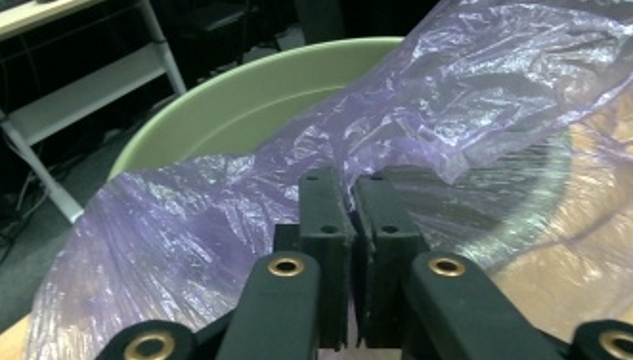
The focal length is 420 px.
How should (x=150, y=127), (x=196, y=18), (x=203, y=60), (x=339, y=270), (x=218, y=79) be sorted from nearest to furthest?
(x=339, y=270) < (x=150, y=127) < (x=218, y=79) < (x=196, y=18) < (x=203, y=60)

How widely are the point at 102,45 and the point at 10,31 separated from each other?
73.4 centimetres

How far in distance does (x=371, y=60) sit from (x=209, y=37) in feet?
5.794

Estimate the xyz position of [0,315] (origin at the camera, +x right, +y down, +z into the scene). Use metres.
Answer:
(-1.040, 0.444, 1.310)

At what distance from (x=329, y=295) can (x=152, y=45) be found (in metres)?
2.211

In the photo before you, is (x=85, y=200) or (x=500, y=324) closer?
(x=500, y=324)

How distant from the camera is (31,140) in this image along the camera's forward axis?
65.67 inches

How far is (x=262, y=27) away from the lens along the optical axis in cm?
224.6

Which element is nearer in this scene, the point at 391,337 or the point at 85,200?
the point at 391,337

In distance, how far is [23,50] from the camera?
5.635 feet

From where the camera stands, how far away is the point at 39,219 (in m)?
1.696

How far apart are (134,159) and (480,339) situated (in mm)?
205

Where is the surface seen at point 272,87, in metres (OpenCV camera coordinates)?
(-0.031, -0.065, 0.295)

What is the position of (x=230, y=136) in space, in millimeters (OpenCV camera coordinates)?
(-60, -30, 287)

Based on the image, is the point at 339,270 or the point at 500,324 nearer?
the point at 500,324

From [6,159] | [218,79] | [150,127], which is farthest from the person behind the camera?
[6,159]

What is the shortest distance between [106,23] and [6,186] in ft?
2.830

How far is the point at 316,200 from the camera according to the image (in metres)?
0.096

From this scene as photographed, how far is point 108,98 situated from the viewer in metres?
1.882

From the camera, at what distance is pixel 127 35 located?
6.686 ft

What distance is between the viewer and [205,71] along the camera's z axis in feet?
7.859

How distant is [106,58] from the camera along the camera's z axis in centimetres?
199.7

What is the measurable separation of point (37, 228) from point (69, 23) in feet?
2.986
